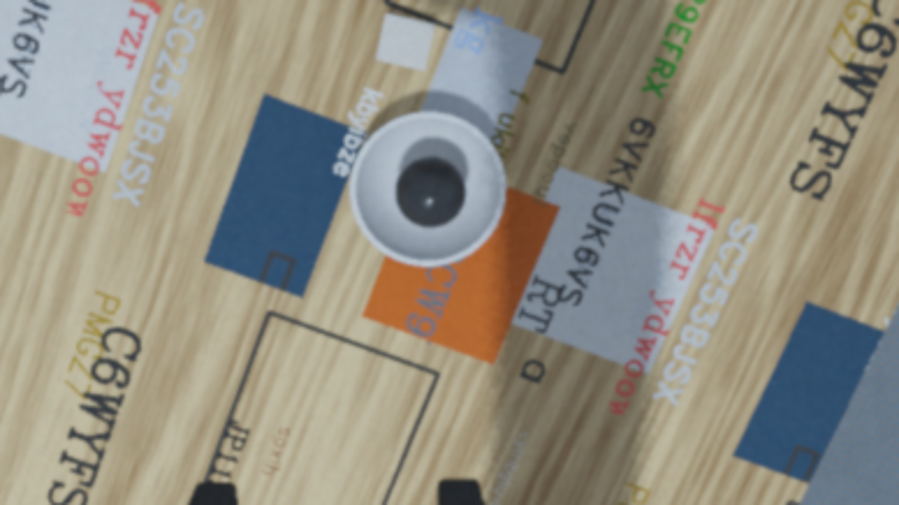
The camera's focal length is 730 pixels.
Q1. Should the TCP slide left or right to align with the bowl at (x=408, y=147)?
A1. right

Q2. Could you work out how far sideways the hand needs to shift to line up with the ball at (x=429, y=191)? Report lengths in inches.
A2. right 1.4

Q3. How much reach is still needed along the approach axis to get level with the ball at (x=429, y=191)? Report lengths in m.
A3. 0.232

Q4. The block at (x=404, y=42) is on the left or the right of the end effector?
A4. right

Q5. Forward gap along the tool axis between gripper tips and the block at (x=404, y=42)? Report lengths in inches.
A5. 10.9

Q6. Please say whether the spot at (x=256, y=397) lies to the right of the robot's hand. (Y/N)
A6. N

